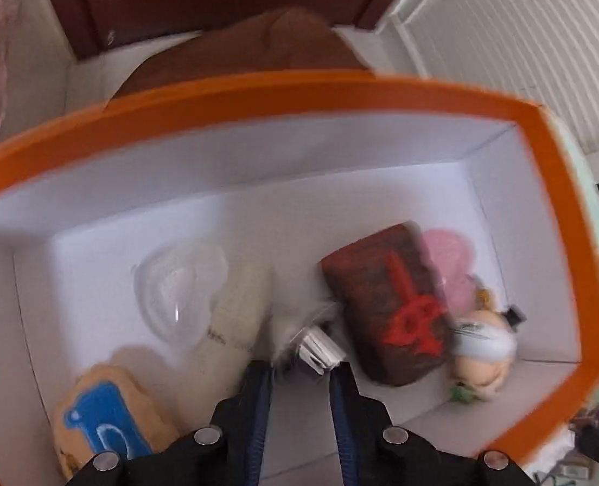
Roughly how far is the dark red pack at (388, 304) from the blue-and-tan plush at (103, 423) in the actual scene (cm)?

Approximately 10 cm

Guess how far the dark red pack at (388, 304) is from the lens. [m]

Approximately 0.11 m

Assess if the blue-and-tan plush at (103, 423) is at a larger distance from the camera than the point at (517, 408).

No

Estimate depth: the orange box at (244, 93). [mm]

Approximately 79 mm

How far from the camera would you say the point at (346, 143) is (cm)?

Approximately 12 cm

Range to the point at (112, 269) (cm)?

Approximately 12 cm

